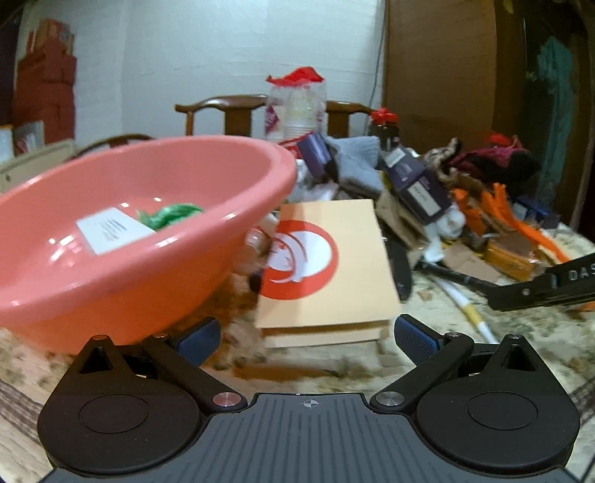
- distance from the white card located at 112,230 to the red round logo located at 327,260: 15.6 cm.
- farther of point 253,384 and the red round logo located at 327,260: The red round logo located at 327,260.
- the white card located at 112,230 camera range: 16.3 cm.
- viewer distance to point 118,162: 30.9 cm.
- distance from camera to point 358,90: 131.3 cm.
- distance from camera to point 448,205: 29.1 cm.
- point 264,22 observed depth: 101.0 cm.
